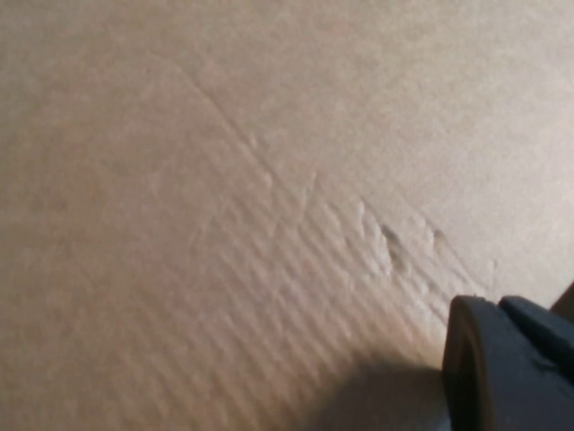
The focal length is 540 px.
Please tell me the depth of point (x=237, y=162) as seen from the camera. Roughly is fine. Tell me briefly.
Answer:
13 cm or so.
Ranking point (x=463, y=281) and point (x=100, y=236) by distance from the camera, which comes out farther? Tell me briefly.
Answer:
Probably point (x=463, y=281).
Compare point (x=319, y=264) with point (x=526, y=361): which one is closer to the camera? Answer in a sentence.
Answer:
Point (x=526, y=361) is closer to the camera.
